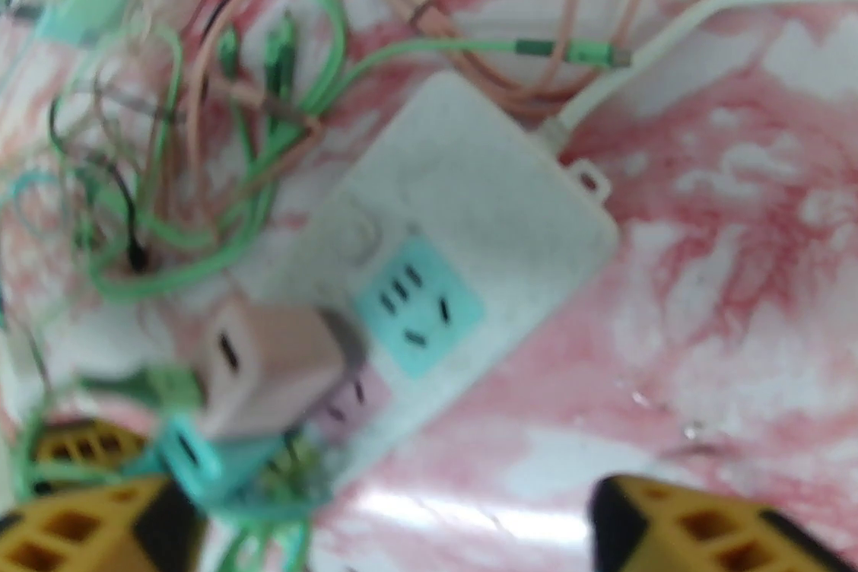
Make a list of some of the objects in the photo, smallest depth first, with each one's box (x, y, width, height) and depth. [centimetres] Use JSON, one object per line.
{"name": "green cable", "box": [11, 365, 193, 136], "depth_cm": 12.4}
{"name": "pink charger", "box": [195, 297, 170, 143], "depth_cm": 12.7}
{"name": "white power strip", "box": [259, 73, 359, 415], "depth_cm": 15.0}
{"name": "black cable", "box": [85, 153, 65, 121], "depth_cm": 25.0}

